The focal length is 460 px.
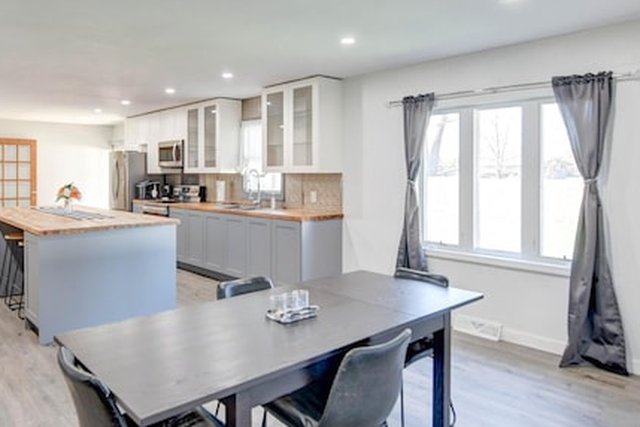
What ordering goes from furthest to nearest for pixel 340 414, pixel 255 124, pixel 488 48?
1. pixel 255 124
2. pixel 488 48
3. pixel 340 414

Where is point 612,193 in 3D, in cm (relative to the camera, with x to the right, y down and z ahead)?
(204, -16, 351)

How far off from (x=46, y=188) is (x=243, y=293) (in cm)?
872

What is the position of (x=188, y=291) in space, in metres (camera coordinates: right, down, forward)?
(-1.52, 0.89, 5.21)

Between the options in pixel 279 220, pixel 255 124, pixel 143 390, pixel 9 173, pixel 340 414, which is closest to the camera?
pixel 143 390

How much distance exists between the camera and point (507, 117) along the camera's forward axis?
4.01 m

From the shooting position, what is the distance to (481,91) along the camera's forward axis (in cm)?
402

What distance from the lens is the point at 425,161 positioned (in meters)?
4.51

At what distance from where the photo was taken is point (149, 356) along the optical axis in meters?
1.56

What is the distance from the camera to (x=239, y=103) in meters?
6.31

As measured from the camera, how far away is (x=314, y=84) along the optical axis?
192 inches

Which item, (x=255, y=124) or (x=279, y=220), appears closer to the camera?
(x=279, y=220)

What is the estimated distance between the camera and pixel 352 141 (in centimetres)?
501

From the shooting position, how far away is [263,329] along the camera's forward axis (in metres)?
1.88

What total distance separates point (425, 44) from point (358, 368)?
2883mm

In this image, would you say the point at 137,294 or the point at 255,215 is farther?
the point at 255,215

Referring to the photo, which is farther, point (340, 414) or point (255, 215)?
point (255, 215)

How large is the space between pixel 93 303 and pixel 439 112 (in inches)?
139

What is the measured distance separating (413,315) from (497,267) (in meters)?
2.20

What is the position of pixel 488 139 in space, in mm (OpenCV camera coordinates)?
(1431, -650, 4122)

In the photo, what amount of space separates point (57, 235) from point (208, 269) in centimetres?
257

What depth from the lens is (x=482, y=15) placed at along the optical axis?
3.07 meters

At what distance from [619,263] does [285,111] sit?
132 inches
